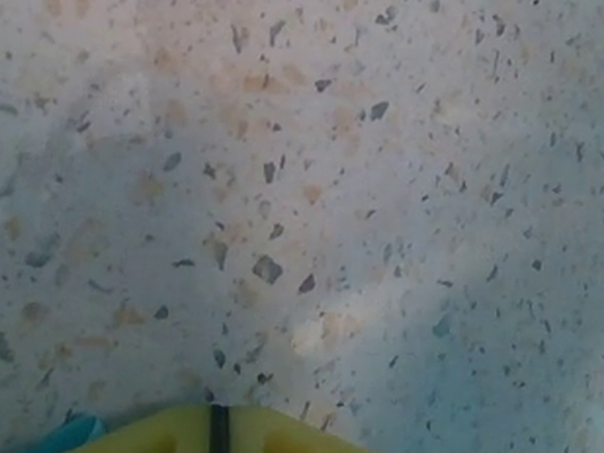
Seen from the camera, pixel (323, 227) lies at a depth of 105 millimetres.
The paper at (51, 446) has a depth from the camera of 82 millimetres.
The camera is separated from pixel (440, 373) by 130 millimetres.
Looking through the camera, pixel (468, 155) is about 125 millimetres away.
